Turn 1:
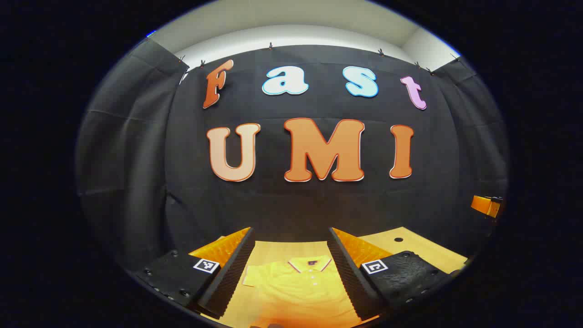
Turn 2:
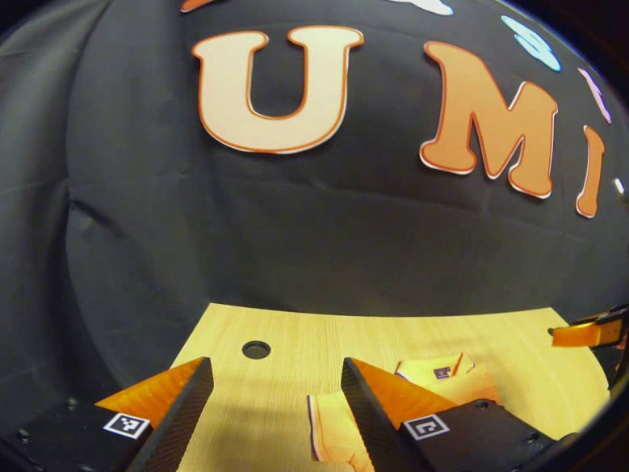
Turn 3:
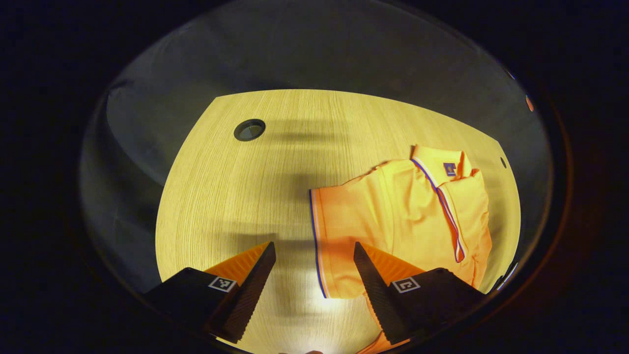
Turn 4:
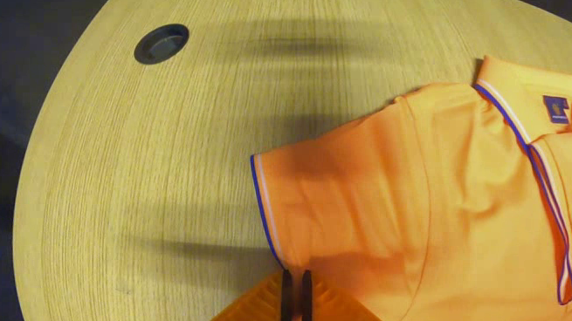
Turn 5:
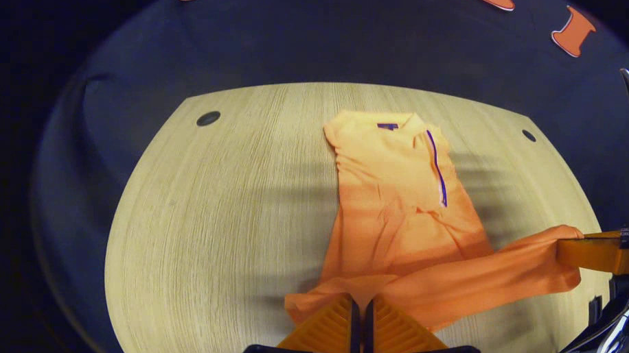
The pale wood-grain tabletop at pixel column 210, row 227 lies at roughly 0.274 m from the camera.
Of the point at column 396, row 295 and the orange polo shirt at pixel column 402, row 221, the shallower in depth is the point at column 396, row 295.
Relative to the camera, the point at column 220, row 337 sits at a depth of 0.172 m.
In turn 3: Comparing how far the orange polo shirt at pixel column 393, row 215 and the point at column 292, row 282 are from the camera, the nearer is the point at column 292, row 282.
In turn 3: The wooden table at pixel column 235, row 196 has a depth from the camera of 0.188 m.
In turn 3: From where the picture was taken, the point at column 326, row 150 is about 0.227 m away.
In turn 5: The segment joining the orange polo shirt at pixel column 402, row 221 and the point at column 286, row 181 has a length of 0.176 m.
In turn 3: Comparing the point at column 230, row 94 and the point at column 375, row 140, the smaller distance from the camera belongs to the point at column 375, row 140.
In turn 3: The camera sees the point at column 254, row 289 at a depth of 0.080 m.
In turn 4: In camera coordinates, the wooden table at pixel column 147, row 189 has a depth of 0.177 m.
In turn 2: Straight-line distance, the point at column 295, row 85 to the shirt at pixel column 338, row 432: 0.647 m.
